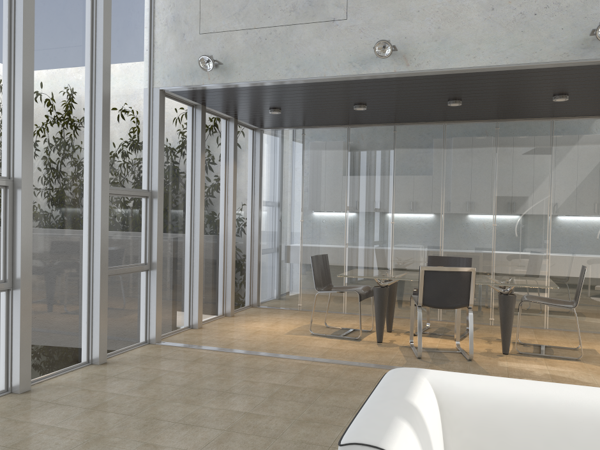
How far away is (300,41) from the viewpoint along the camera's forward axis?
541 centimetres

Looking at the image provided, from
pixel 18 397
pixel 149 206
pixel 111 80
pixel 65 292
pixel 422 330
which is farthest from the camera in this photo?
pixel 422 330

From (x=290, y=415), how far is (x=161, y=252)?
9.01ft

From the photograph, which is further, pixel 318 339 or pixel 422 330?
pixel 422 330

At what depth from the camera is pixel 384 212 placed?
7.92 m

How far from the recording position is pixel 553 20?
4714 millimetres

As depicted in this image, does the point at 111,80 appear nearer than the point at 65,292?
No

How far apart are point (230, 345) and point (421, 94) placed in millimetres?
3341

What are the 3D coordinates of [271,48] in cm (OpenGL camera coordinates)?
(-28, 172, -551)

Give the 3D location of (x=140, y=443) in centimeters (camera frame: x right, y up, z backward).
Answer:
(-96, -131, -336)

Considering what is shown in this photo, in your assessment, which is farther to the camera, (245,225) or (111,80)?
(245,225)

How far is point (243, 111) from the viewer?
714 centimetres

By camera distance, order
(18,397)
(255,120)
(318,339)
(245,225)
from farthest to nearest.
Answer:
(245,225) → (255,120) → (318,339) → (18,397)

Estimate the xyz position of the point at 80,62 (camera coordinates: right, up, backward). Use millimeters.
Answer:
(-1919, 1419, -4942)

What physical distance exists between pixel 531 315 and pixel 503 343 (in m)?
1.74

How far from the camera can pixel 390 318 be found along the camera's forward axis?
685 cm

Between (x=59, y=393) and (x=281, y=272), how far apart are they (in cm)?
449

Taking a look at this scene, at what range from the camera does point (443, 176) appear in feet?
25.3

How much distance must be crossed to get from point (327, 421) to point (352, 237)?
14.7ft

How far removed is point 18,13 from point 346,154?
485 cm

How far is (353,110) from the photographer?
6.93 metres

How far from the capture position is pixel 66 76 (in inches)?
188

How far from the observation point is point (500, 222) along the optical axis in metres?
7.43
